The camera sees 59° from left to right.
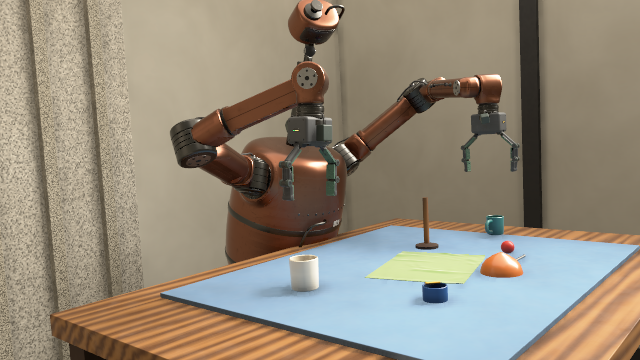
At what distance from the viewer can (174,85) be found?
2.524 meters

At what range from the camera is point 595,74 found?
2.504 meters

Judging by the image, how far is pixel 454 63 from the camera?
2936 millimetres

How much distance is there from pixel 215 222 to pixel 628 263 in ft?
5.987

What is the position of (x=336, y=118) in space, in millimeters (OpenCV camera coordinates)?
(100, -374, 3410)

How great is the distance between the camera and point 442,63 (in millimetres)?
2980

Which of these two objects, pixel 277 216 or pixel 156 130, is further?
pixel 156 130

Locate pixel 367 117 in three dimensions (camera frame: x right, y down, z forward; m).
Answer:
(0.282, -0.371, 3.329)

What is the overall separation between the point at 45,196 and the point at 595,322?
170.3 centimetres

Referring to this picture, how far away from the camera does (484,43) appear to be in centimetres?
282.1

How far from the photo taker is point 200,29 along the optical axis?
103.48 inches

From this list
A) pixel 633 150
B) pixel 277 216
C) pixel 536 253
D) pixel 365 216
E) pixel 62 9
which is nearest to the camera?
pixel 536 253

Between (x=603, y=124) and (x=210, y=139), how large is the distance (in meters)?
1.921

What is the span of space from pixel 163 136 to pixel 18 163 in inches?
28.06

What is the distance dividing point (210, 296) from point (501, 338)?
651 mm

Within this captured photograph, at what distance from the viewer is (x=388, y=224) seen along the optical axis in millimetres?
2182

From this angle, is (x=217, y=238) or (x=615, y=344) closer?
(x=615, y=344)

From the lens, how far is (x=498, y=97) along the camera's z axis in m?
1.730

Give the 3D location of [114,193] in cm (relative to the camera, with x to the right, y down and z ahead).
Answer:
(-76.4, 5.0, 208.4)

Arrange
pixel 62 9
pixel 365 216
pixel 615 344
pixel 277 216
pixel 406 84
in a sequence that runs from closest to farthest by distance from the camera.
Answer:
pixel 615 344, pixel 277 216, pixel 62 9, pixel 406 84, pixel 365 216

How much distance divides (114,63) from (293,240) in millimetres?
973

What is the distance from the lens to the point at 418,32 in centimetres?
305.4
